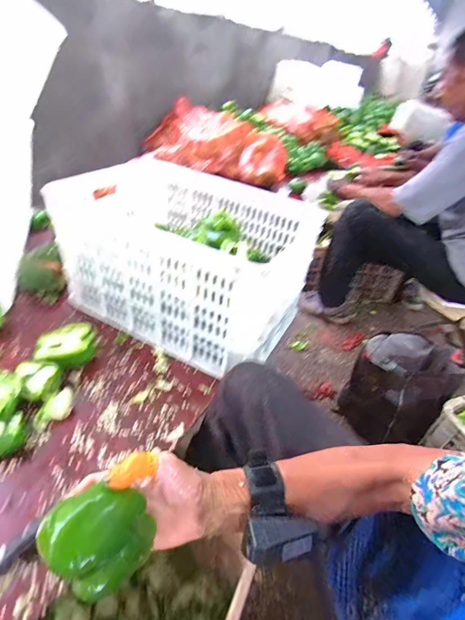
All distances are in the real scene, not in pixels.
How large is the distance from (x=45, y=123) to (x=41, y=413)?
110.5cm

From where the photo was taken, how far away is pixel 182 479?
0.32 m

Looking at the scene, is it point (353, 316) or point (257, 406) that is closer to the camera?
point (257, 406)

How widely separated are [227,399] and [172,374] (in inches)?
6.55

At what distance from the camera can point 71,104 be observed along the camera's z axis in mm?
1355

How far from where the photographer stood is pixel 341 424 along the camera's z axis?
1051 millimetres

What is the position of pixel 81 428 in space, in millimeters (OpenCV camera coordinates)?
(-261, 205, 575)

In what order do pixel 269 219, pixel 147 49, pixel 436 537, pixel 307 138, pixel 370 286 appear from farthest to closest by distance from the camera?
pixel 307 138 > pixel 147 49 > pixel 370 286 > pixel 269 219 > pixel 436 537

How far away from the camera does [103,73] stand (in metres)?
1.37

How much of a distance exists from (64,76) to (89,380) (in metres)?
1.28

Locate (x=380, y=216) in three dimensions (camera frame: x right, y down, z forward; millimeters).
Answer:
(530, -334, 1195)

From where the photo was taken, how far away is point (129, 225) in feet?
2.86

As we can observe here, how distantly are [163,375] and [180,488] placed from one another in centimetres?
36.4

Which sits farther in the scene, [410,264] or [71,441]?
[410,264]

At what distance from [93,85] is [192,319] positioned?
1.28m

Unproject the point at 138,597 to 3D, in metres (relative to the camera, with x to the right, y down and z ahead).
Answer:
(-0.172, 0.529, 0.611)

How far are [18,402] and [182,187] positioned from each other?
62.0cm

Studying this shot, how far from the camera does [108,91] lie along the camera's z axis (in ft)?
4.66

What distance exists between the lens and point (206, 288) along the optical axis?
1.951 ft

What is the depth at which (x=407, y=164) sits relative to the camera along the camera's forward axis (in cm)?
221.7

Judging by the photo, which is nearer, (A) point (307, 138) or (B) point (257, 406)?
(B) point (257, 406)

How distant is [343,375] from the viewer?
1.26 metres

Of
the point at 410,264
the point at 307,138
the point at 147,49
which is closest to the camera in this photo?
the point at 410,264
